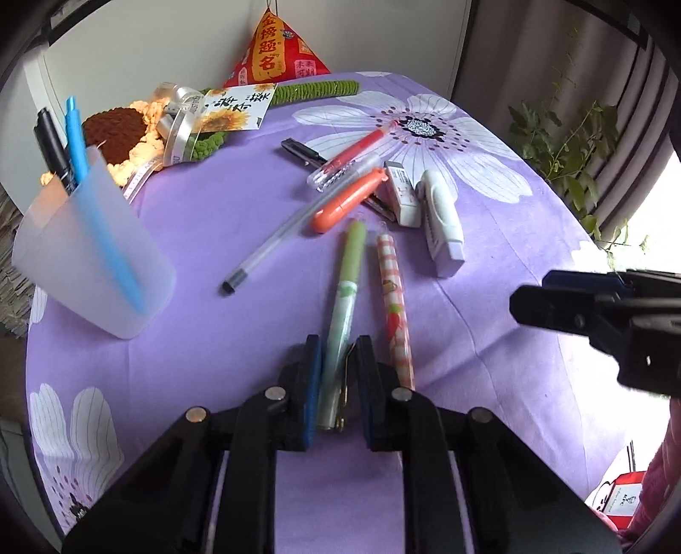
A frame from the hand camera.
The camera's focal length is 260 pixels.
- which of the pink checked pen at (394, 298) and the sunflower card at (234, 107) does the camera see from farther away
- the sunflower card
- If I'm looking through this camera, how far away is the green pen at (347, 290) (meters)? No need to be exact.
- 0.14 meters
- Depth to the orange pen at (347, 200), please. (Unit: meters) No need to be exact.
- 0.16 meters
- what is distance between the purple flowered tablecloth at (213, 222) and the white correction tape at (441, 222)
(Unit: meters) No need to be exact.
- 0.15 meters
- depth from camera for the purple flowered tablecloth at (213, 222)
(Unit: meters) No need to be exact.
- 0.17 meters
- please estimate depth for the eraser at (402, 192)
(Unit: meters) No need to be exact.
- 0.17 meters
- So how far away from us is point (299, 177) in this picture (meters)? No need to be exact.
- 0.19 meters
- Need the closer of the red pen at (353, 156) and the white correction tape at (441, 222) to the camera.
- the white correction tape
